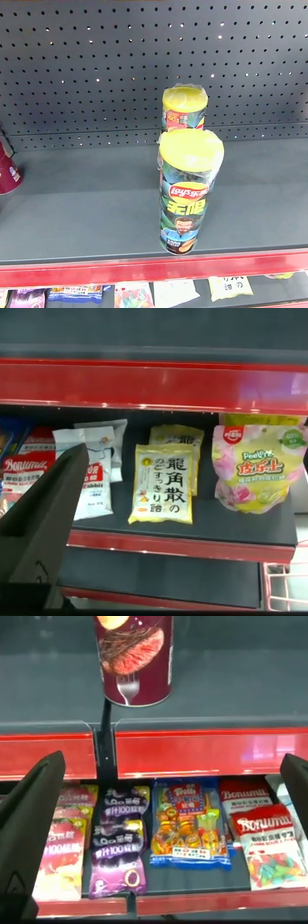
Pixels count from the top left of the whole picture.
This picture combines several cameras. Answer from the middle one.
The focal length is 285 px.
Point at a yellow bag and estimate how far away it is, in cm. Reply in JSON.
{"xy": [163, 484], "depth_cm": 61.2}
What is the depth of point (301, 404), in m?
0.23
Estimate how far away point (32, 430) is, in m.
0.76
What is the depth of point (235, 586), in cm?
88.5
